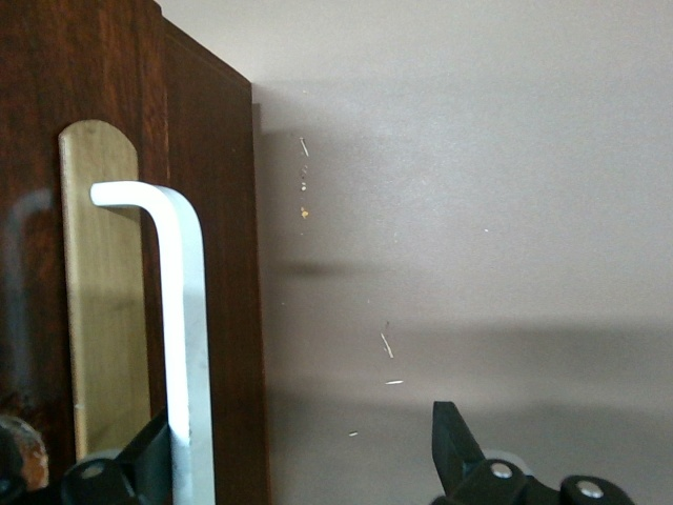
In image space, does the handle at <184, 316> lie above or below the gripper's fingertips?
In the photo, the handle at <184, 316> is above the gripper's fingertips.
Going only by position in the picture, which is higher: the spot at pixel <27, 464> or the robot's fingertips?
The robot's fingertips are higher in the picture.
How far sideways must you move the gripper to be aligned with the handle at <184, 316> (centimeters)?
My estimate is 3.6 centimeters left.
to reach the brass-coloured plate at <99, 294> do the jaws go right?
no
